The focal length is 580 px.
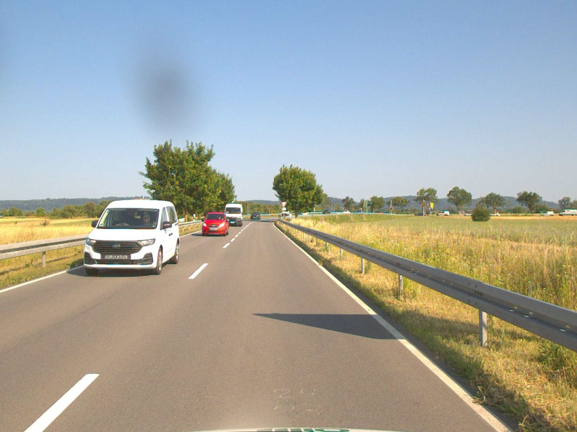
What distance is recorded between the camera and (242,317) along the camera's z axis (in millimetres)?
8561

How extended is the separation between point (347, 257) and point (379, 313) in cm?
1129

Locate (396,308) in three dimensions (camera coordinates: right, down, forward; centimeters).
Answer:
(168, 137, 908)

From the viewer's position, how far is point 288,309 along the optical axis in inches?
369

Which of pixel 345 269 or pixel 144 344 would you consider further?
pixel 345 269

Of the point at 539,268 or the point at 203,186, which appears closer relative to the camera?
the point at 539,268

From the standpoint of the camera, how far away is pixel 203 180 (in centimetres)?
6836

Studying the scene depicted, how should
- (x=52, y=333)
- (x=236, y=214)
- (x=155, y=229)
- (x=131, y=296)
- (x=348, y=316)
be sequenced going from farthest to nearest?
1. (x=236, y=214)
2. (x=155, y=229)
3. (x=131, y=296)
4. (x=348, y=316)
5. (x=52, y=333)

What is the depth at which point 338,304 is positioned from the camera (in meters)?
9.95

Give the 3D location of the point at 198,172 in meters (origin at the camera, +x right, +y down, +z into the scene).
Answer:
(-10.57, -4.87, 68.15)

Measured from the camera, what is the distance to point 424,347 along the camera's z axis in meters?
6.84

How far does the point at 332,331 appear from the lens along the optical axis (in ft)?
25.2

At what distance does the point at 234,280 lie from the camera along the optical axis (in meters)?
13.1

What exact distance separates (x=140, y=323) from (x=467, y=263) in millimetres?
8782

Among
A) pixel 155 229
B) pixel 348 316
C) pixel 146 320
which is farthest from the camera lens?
pixel 155 229

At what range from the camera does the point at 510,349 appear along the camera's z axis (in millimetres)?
6425

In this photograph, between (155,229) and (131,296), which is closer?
(131,296)

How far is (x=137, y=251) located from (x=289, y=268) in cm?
436

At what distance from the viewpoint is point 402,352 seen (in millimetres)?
6565

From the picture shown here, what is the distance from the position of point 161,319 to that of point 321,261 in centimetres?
1009

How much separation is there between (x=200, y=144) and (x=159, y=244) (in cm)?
5697

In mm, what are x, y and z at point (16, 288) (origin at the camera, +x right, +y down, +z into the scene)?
(-5419, 1383, 11464)

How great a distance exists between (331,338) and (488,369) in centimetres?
214
